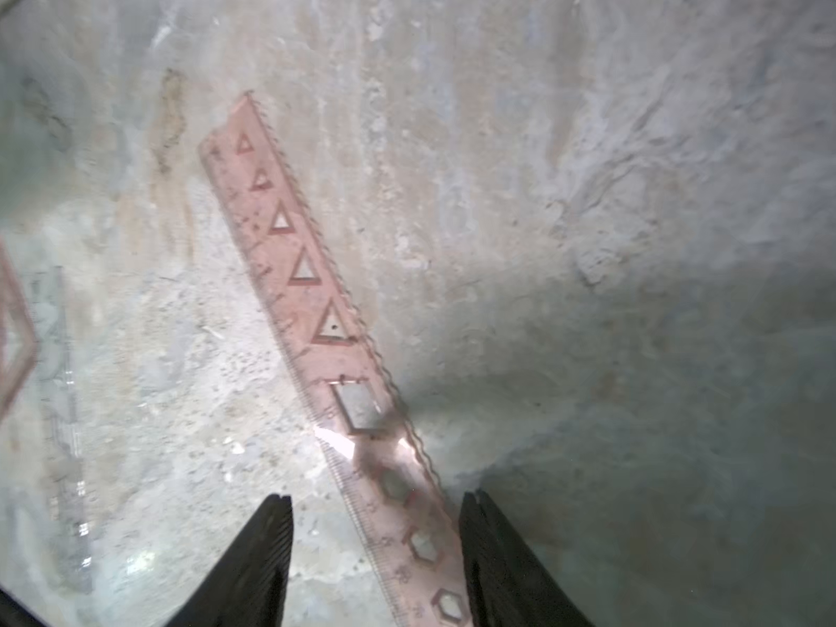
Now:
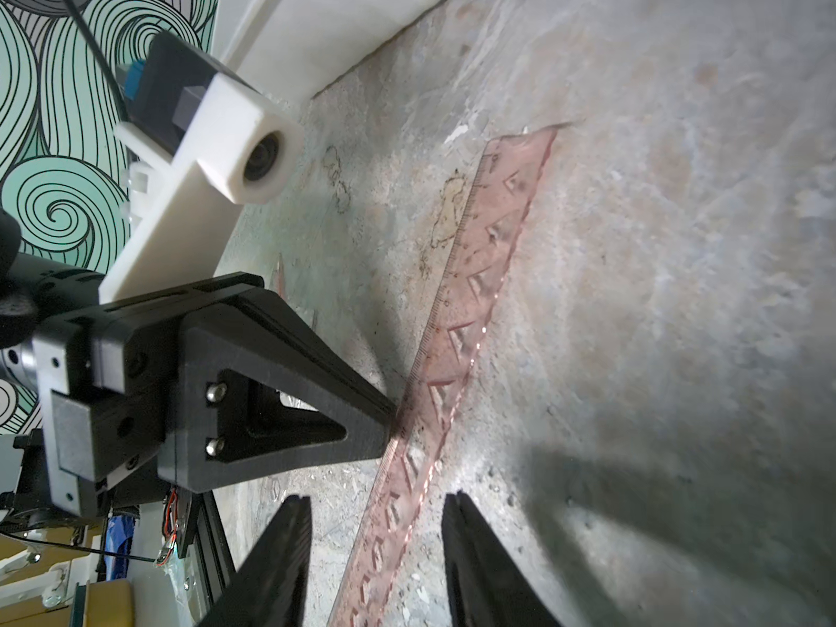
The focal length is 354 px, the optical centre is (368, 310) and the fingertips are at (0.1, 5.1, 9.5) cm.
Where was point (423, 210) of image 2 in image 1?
[149, 116]
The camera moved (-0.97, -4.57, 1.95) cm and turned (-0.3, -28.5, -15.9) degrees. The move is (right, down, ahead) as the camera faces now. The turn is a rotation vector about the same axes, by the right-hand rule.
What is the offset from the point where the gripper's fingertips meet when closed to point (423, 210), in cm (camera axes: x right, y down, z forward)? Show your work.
Same point in image 1: (149, 116)
Lens distortion: small
Corrected for the turn = (149, 116) rotated by (0.3, 28.5, 15.9) degrees = (397, 113)
Disparity in y = 113 - 210 = -97 px
Pixels from centre = 113 - 310 = -197 px
Depth = (focal length · move down - pixels from centre · move ahead) / disparity = (354 · (-4.57) - (-197) · 1.95) / (-97) = (-1617.78 - (-384.15)) / (-97) = -1233.63 / (-97) = 12.7 cm
Right of the camera ≈ 2.0 cm
Down from the camera ≈ -3.4 cm
From the fingertips = (right, down, depth) - fingertips = (2.0, -3.4, 12.7) - (0.1, 5.1, 9.5) = (1.9, -8.5, 3.2) cm
Between the fingers? no
